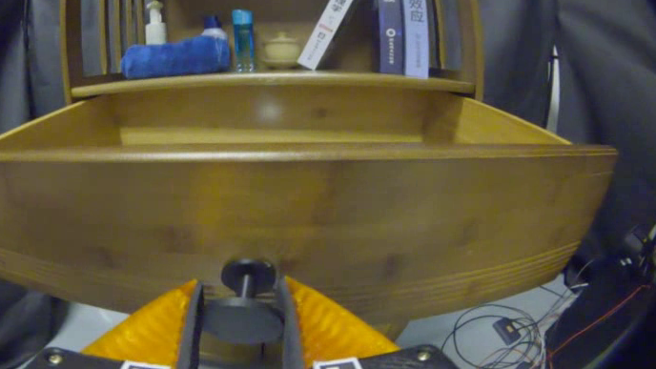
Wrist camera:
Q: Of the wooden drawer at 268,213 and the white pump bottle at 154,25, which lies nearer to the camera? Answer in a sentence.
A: Looking at the wooden drawer at 268,213 and the white pump bottle at 154,25, the camera sits closer to the wooden drawer.
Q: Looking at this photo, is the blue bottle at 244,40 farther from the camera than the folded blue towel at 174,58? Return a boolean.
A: true
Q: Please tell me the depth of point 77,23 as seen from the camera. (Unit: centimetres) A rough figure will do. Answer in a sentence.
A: In this image, the depth of point 77,23 is roughly 27 cm.
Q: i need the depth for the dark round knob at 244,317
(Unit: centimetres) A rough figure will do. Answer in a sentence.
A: As far as I can tell, the dark round knob at 244,317 is 12 cm from the camera.
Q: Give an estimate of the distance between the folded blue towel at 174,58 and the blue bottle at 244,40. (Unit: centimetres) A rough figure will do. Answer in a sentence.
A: The Euclidean distance from the folded blue towel at 174,58 to the blue bottle at 244,40 measures 19 cm.
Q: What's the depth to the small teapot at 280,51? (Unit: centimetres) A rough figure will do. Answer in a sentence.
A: As far as I can tell, the small teapot at 280,51 is 52 cm from the camera.
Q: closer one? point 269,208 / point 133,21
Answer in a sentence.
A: Between point 269,208 and point 133,21, the lens is nearest to point 269,208.
